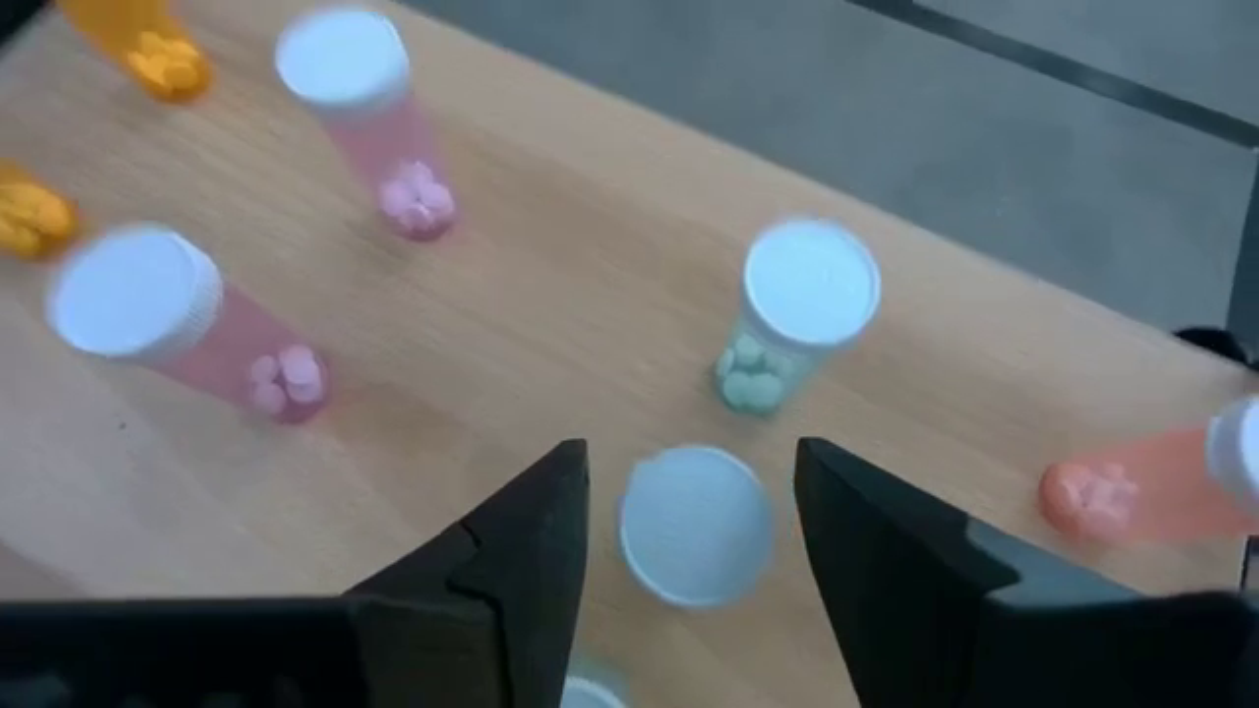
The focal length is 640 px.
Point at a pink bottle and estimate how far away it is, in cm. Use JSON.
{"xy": [146, 307], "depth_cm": 11.5}
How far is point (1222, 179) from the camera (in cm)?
84.0
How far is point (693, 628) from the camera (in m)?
0.156
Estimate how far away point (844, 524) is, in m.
0.085
